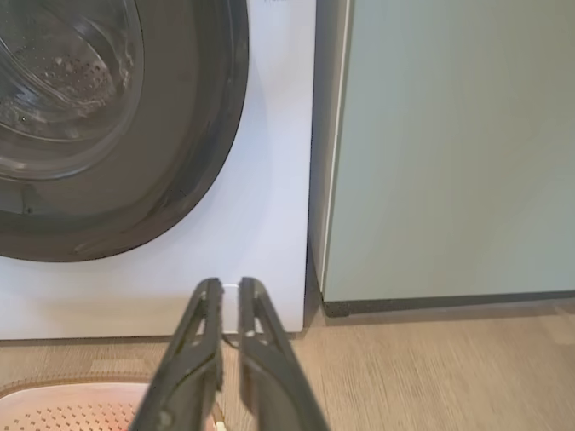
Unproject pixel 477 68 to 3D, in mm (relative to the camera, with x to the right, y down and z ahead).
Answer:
(189, -148, 452)

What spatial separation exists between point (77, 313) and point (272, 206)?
1.128ft

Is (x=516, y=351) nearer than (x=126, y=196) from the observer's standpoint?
No

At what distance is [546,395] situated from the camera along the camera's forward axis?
24.65 inches

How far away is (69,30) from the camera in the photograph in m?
0.38

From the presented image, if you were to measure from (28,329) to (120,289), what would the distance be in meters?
0.19

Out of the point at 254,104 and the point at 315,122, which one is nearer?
the point at 254,104

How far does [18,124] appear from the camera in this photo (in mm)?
430

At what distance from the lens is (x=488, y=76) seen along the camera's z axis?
18.03 inches

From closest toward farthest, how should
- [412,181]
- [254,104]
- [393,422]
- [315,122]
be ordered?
[254,104], [315,122], [412,181], [393,422]

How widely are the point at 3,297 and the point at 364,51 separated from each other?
579mm

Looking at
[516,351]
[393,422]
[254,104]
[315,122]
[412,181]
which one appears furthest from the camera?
[516,351]

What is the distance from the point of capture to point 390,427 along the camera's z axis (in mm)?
578

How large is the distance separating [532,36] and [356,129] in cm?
18.5

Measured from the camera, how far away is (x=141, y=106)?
0.39 m

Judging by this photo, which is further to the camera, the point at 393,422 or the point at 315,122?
the point at 393,422

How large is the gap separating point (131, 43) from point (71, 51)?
0.245 feet

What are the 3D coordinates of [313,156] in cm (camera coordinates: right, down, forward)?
(2.8, -7.0, 50.6)

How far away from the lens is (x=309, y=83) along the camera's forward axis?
0.42m

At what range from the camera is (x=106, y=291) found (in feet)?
1.85

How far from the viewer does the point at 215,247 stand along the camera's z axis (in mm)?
535

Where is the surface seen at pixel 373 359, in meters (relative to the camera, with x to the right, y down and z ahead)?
(0.129, 0.220, 0.662)

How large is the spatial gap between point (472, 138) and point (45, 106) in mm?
474
